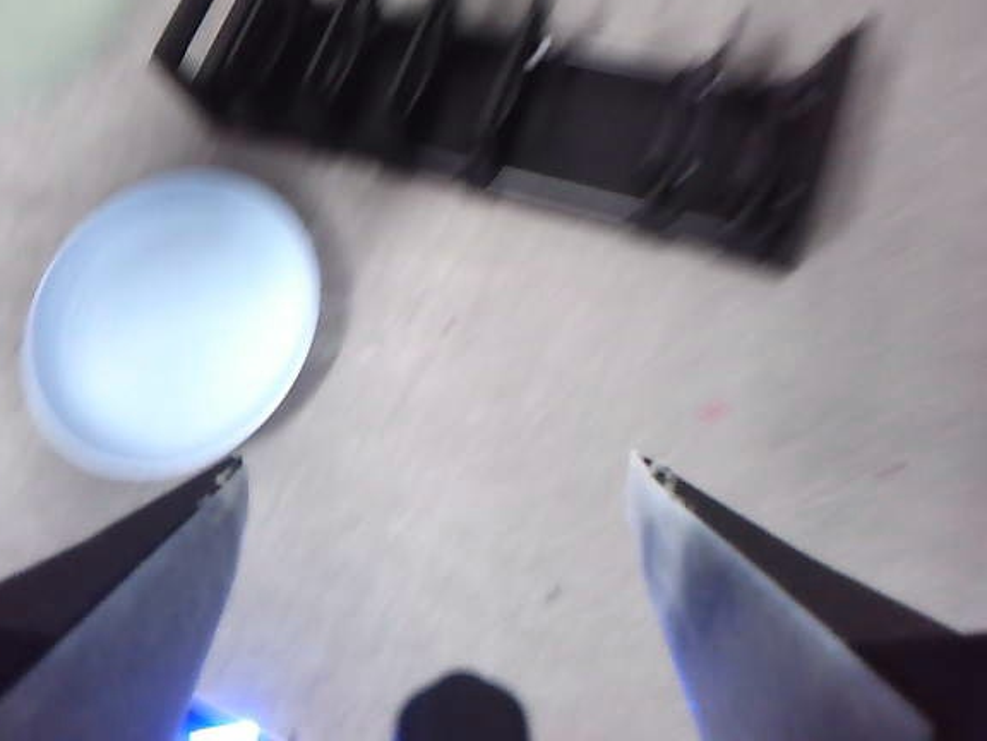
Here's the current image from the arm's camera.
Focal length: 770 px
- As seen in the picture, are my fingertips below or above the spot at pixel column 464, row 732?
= above
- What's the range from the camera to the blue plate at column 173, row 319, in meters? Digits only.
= 0.511
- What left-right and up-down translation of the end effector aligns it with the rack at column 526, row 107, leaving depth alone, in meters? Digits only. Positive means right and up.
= 0.048, 0.024
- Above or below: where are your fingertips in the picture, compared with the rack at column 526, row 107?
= below
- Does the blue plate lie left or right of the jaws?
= left
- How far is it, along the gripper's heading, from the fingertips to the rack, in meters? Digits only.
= 0.411
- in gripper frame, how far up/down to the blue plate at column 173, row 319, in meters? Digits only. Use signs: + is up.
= -0.109
